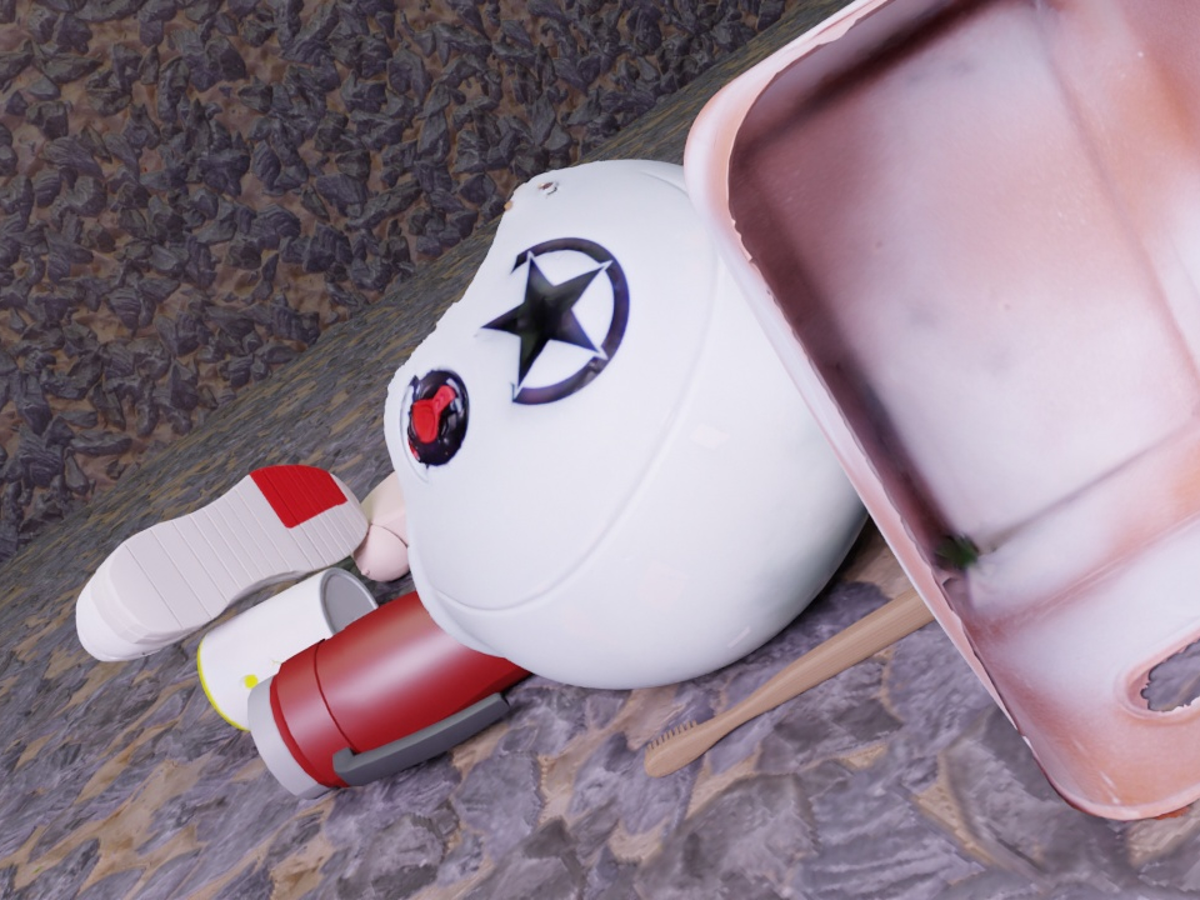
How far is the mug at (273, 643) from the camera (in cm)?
81.6
